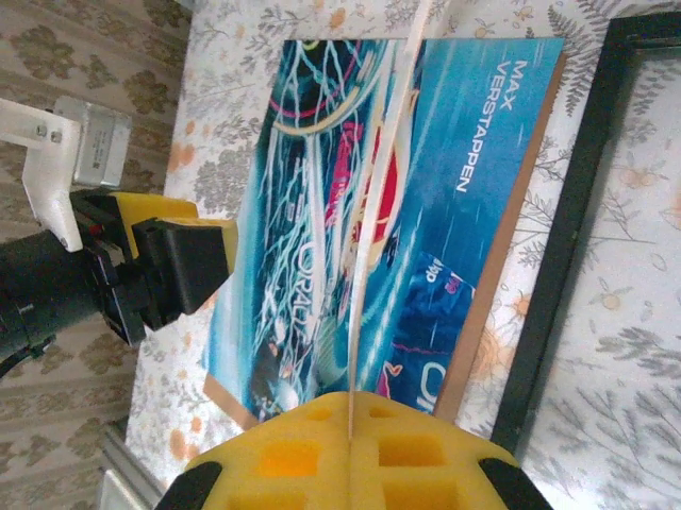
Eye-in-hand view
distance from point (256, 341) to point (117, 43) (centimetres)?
49.8
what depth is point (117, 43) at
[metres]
0.607
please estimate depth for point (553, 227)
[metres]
0.267
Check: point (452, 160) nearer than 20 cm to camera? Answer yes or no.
No
